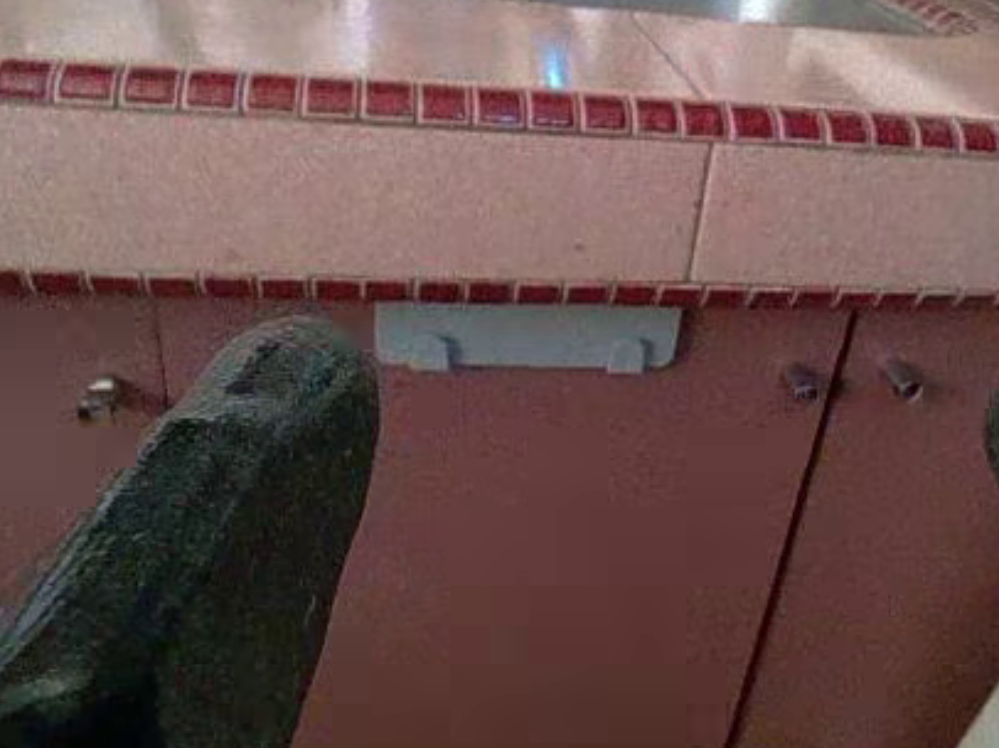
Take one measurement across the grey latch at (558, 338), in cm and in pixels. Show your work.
Physical size ≈ 13.8 cm
Opposite edges: (374, 336), (675, 340)
Size in pixels = sqrt((675 - 374)^2 + (340 - 336)^2) = 301 px
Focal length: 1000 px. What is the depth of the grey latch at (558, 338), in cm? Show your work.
Distance from the camera = focal length * physical size / size in pixels = 1000 * 13.8 / 301 = 45.8 cm
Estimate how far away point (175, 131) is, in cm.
32.7
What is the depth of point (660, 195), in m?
0.373
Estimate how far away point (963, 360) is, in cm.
51.7
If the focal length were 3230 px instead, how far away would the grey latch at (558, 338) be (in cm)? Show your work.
Distance from the camera = focal length * physical size / size in pixels = 3230 * 13.8 / 301 = 148.1 cm
